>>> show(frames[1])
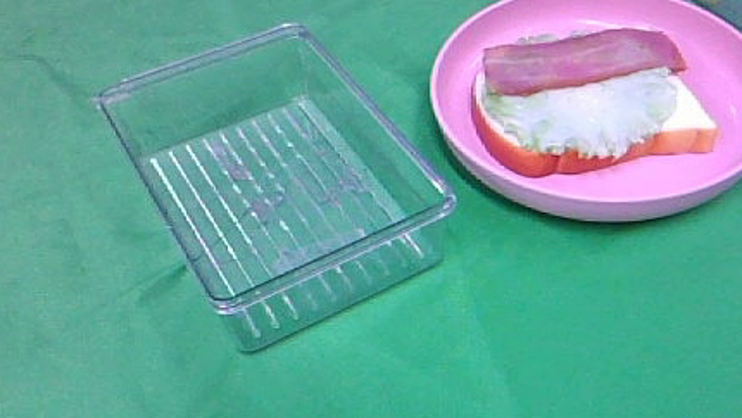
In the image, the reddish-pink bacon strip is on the right.
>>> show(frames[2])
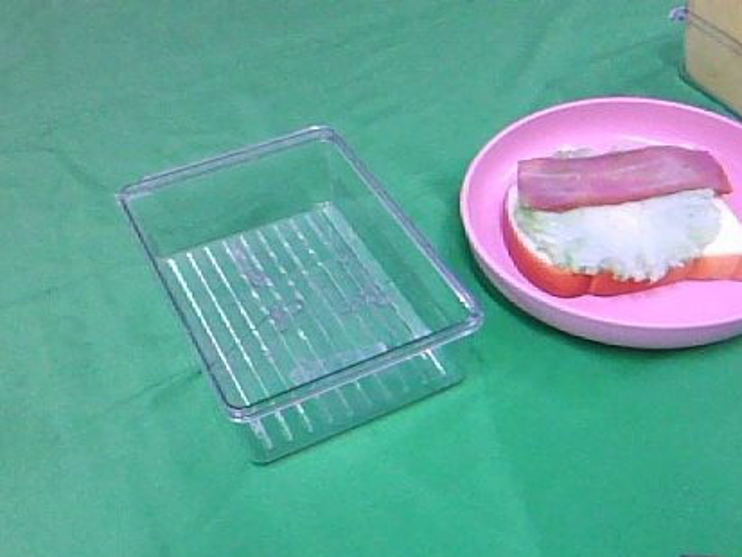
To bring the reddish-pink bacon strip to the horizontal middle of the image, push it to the left.
